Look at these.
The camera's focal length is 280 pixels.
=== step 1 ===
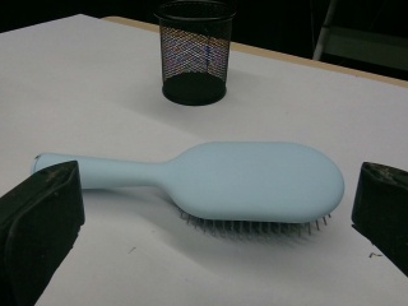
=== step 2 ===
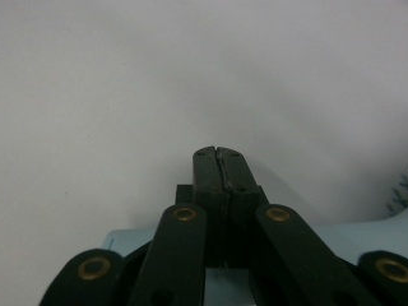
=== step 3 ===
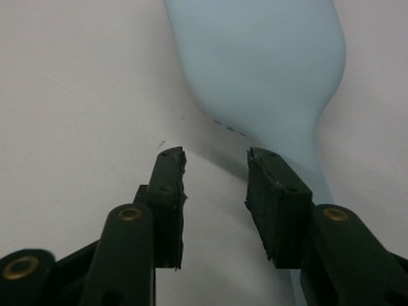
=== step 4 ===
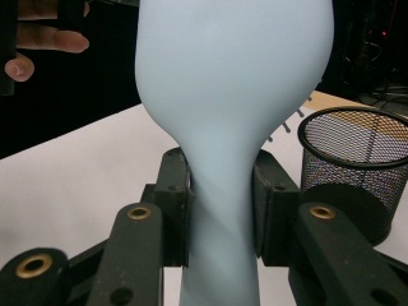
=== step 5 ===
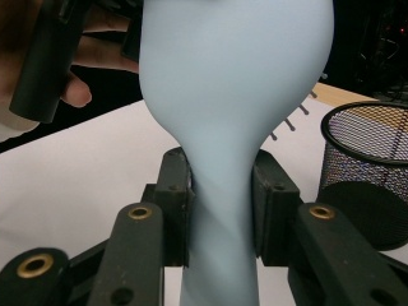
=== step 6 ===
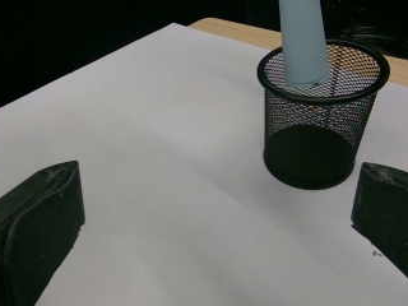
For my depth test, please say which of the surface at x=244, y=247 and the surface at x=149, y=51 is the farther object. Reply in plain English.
Seen from the camera, of the surface at x=244, y=247 and the surface at x=149, y=51 the further one is the surface at x=149, y=51.
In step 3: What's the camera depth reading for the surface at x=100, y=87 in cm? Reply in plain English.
The surface at x=100, y=87 sits 15.6 centimetres from the camera.
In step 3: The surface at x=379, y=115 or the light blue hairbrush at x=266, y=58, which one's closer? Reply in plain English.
Comparing the light blue hairbrush at x=266, y=58 with the surface at x=379, y=115, the nearer to the camera is the light blue hairbrush at x=266, y=58.
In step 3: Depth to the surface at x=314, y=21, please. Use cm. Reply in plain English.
Looking through the camera, the surface at x=314, y=21 is about 9.2 centimetres away.
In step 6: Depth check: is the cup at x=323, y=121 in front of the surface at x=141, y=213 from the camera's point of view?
Yep.
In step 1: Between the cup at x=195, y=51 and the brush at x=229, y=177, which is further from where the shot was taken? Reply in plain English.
Depth comparison of the brush at x=229, y=177 and the cup at x=195, y=51: the farther is the cup.
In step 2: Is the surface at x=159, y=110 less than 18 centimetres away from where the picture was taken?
Yep.
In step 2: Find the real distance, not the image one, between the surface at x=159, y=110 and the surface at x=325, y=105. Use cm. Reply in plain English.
Measured in 3D, the distance from the surface at x=159, y=110 to the surface at x=325, y=105 is 7.3 centimetres.
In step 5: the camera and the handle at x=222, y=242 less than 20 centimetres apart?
Yep.
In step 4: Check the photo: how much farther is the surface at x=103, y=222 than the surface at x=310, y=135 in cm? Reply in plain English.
Subtracting the depth of the surface at x=310, y=135 from that of the surface at x=103, y=222 gives 6.5 centimetres.
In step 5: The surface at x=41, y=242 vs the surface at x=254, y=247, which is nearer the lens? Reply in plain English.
Of the surface at x=254, y=247 and the surface at x=41, y=242, the one nearer the lens is the surface at x=254, y=247.
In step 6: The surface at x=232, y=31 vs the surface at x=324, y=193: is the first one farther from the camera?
Yep.
